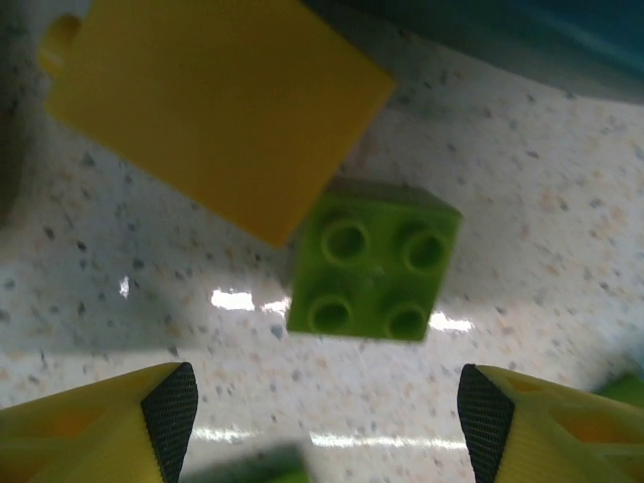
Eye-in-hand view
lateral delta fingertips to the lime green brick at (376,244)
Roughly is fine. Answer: right by 1 cm
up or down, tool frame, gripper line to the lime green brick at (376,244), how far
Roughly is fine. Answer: up by 4 cm
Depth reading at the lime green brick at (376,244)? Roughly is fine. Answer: about 8 cm
